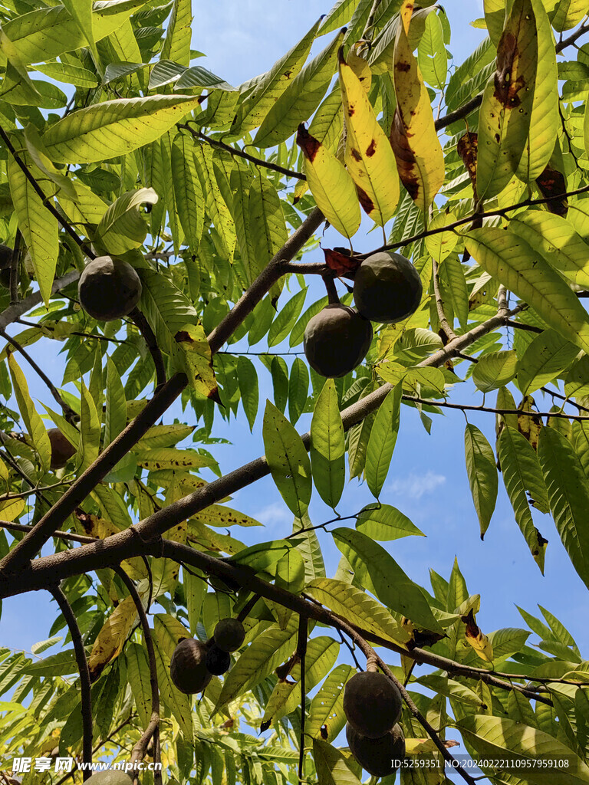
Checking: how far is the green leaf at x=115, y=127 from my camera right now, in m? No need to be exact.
0.63m
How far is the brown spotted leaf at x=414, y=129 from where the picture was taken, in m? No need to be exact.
0.58m
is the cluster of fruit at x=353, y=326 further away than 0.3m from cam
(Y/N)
Y
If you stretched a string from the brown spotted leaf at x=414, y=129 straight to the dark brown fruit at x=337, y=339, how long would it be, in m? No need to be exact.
0.18m
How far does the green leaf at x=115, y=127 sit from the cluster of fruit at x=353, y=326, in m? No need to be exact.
0.24m
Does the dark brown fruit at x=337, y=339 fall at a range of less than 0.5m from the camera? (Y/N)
N
